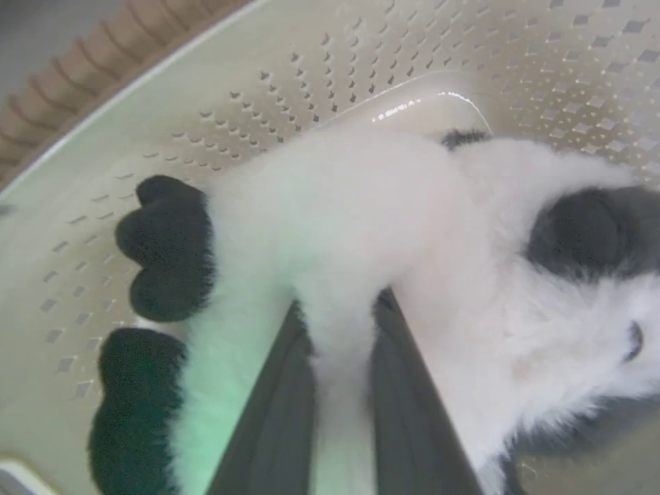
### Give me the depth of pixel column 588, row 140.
0.181 metres.

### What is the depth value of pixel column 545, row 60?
0.170 metres.

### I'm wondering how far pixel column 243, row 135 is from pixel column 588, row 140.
0.193 metres.

